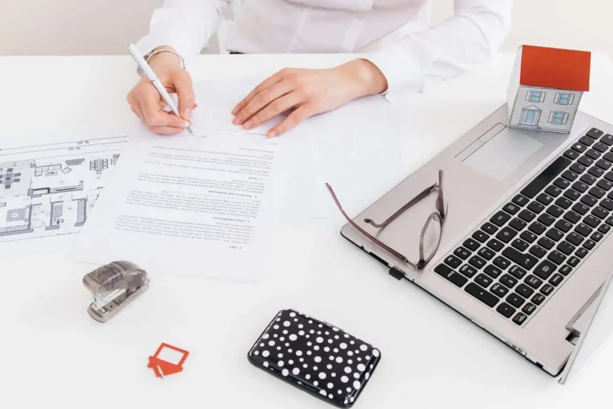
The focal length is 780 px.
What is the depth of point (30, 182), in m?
0.878
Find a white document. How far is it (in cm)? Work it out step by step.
Location: (185, 206)
Endpoints: (75, 243), (270, 178)
Apparent size = sqrt((270 - 75)^2 + (243 - 178)^2) = 206 px
Actual size: about 22.4 cm
Distance = focal length * actual size / apparent size = 780 * 22.4 / 206 = 84.8 cm
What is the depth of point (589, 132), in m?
0.928
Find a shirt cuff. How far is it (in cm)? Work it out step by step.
Location: (398, 71)
Endpoints: (382, 49), (413, 94)
Apparent size = sqrt((413 - 382)^2 + (94 - 49)^2) = 55 px
Actual size: about 7.2 cm
Distance = focal length * actual size / apparent size = 780 * 7.2 / 55 = 102.1 cm
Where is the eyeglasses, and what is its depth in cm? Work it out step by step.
Location: (426, 232)
Endpoints: (348, 222), (442, 224)
Apparent size = sqrt((442 - 348)^2 + (224 - 222)^2) = 94 px
Actual size: about 9.8 cm
Distance = focal length * actual size / apparent size = 780 * 9.8 / 94 = 81.3 cm
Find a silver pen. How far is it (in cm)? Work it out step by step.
Location: (155, 81)
Endpoints: (129, 45), (193, 134)
Apparent size = sqrt((193 - 129)^2 + (134 - 45)^2) = 110 px
Actual size: about 12.7 cm
Distance = focal length * actual size / apparent size = 780 * 12.7 / 110 = 90.1 cm
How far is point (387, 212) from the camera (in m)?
0.833
